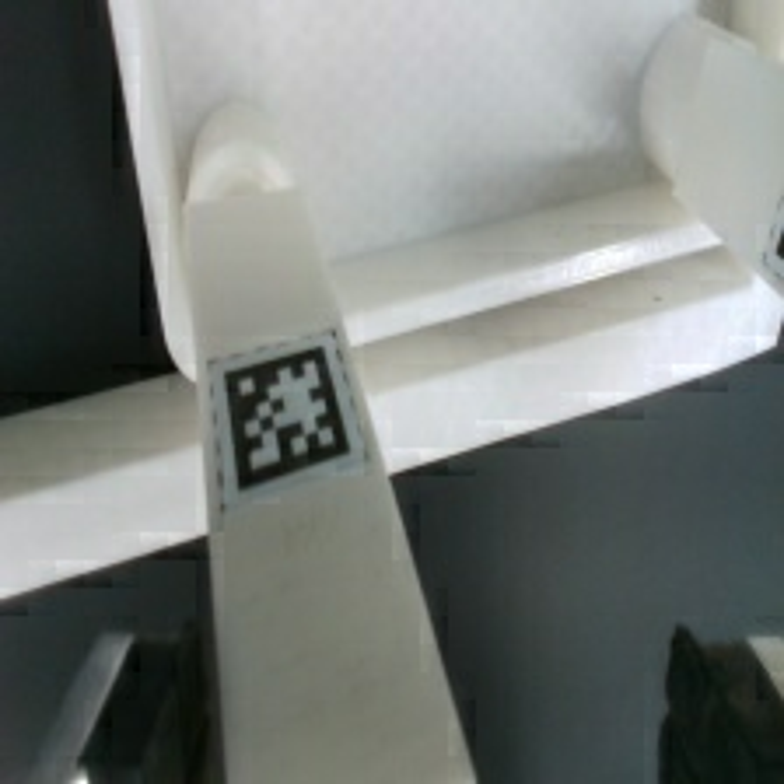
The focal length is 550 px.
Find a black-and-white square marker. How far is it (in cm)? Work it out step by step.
Pixel: (285, 414)
Endpoints: (219, 435), (351, 401)
Span in pixels = √((351 − 219)² + (435 − 401)²) = 136 px
True span ≈ 2.5 cm
Depth = focal length × true span ÷ span in pixels = 550 × 2.5 ÷ 136 = 10.1 cm
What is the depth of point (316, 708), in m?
0.077
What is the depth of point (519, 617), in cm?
27.7
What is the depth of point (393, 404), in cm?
18.8
